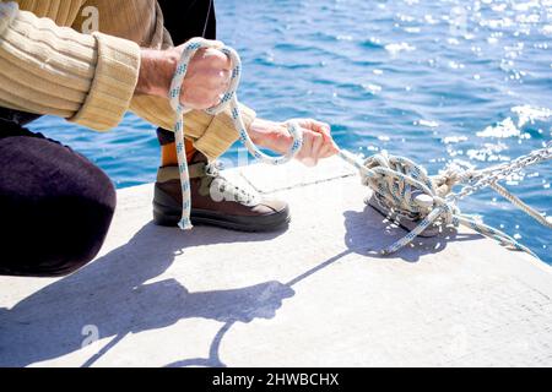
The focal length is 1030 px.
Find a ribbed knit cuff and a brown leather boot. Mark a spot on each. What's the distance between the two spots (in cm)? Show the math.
Ribbed knit cuff: pixel (111, 83), depth ≈ 169.2 cm
Brown leather boot: pixel (215, 201), depth ≈ 215.0 cm
Offset across the image ≈ 24.2 cm
Depth offset = 215.0 − 169.2 = 45.8 cm
Total distance = √(offset across the image² + depth offset²) = √(24.2² + 45.8²) = 51.8 cm
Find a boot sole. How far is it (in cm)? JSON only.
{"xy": [215, 218], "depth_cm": 216.1}
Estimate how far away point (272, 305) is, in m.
1.869
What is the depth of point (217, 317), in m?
1.837
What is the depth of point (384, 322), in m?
1.814
